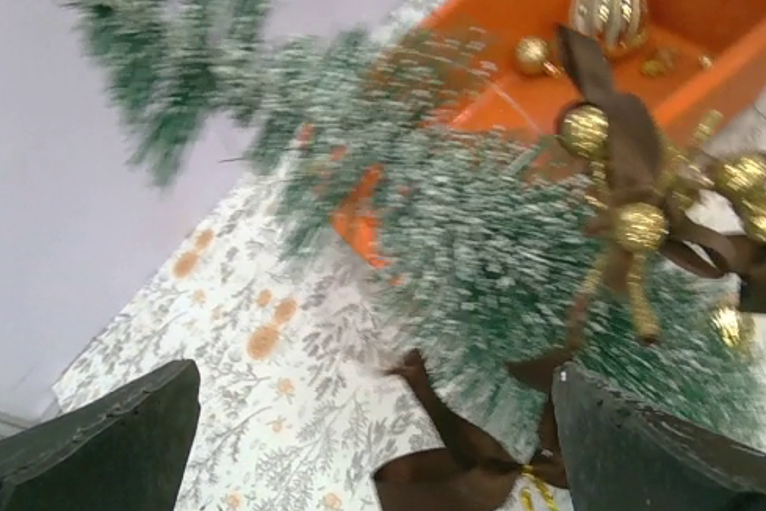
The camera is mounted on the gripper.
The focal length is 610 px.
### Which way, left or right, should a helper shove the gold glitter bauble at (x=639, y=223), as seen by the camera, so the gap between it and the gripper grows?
right

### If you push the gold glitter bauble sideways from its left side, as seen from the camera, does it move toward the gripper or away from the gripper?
away from the gripper

